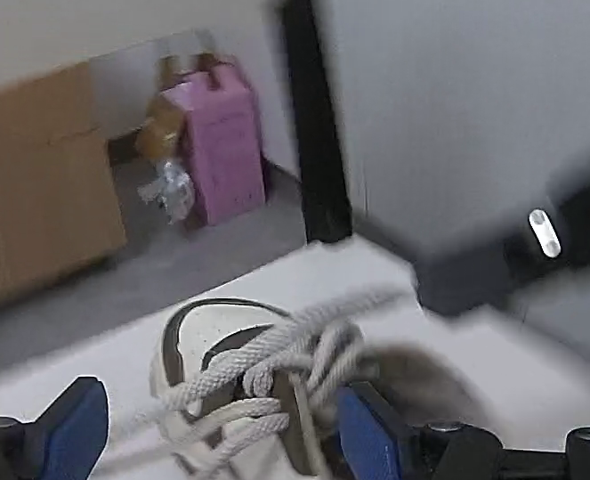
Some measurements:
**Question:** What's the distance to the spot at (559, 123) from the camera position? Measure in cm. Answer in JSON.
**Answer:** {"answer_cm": 71.5}

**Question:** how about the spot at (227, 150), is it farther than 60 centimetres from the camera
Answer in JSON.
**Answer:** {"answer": true}

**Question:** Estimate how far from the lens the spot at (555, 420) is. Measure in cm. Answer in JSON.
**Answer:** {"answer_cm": 33.8}

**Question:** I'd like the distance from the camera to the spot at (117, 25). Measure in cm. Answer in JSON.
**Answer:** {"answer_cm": 37.7}

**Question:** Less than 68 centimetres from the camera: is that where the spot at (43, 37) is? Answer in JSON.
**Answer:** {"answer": true}

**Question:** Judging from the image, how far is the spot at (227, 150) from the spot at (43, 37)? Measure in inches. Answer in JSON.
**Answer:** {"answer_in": 35.7}

